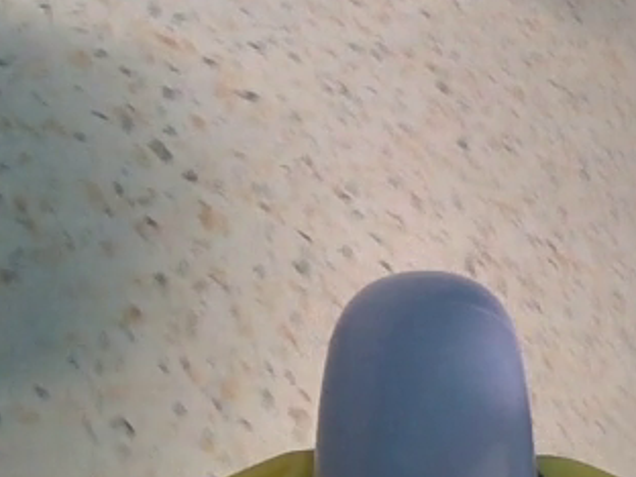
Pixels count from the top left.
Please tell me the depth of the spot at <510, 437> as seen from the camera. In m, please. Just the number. 0.070
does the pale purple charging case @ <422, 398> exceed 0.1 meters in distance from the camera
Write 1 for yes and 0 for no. 0
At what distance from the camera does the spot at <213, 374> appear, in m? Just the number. 0.155
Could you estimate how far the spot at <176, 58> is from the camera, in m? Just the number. 0.165
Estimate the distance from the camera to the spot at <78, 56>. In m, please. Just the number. 0.150
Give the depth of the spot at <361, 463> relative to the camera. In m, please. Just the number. 0.069
